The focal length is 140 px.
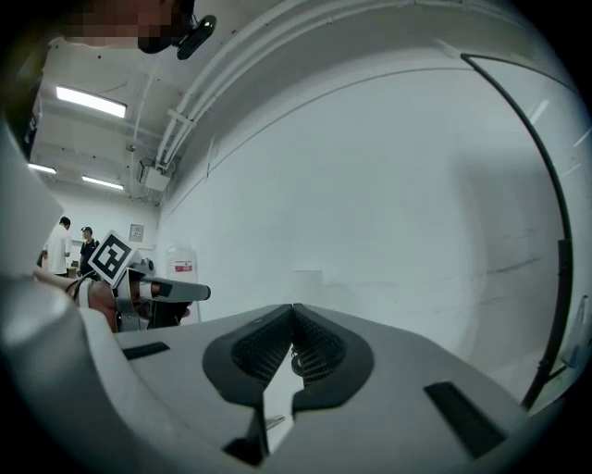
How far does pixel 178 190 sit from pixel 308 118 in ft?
9.636

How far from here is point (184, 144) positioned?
8.042ft

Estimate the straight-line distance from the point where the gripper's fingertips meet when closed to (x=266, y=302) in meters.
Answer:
0.697

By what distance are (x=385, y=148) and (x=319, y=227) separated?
457mm

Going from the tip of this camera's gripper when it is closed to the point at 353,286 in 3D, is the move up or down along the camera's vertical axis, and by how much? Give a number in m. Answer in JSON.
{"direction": "down", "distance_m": 0.147}

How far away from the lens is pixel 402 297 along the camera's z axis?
39.3cm

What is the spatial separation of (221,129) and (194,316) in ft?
7.894

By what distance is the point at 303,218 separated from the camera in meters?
0.659

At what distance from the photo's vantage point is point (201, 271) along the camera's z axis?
120.3 cm

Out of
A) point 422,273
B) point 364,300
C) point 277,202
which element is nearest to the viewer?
point 422,273

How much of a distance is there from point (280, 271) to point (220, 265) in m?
0.603

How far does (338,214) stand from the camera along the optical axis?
0.573 m

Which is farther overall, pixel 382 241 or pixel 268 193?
pixel 268 193

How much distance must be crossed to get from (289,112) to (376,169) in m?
0.818

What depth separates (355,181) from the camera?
0.547 m

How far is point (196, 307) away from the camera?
116.1 cm

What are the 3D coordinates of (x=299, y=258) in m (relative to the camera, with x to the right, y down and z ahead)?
(0.018, 0.114, 0.642)

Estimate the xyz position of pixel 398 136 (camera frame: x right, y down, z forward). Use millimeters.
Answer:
(450, -428, 454)

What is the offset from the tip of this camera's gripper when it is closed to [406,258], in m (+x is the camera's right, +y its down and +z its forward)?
(0.395, 0.032, 0.302)

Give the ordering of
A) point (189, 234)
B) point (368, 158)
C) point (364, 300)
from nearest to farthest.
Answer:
point (364, 300) < point (368, 158) < point (189, 234)

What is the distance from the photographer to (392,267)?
43.2cm

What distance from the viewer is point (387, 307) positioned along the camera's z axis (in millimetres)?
415

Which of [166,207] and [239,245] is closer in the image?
[239,245]

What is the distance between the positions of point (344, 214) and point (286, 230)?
0.976ft

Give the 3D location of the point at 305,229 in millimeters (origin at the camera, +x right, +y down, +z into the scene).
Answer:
(48, -24, 646)

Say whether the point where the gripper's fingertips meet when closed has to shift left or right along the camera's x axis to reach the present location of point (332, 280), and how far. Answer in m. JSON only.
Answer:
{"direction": "right", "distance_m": 0.158}

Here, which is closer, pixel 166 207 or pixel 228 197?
pixel 228 197
